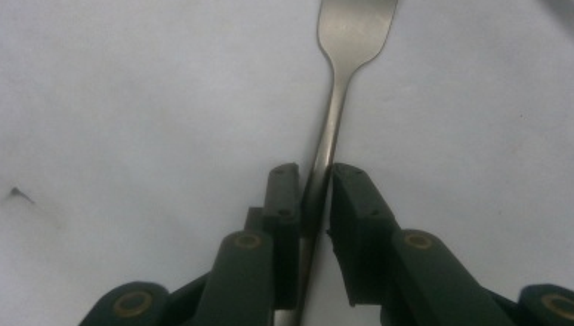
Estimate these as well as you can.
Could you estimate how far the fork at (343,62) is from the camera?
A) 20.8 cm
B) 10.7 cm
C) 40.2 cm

B

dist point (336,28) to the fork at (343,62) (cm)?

1.1 cm

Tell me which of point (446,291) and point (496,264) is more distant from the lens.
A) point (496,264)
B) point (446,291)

A

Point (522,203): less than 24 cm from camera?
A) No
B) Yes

B

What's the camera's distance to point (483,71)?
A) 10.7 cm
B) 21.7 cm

A

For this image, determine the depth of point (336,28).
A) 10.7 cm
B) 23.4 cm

A

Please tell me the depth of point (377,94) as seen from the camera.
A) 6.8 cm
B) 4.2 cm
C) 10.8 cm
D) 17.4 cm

C

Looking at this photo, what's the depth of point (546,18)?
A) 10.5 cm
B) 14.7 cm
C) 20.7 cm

A

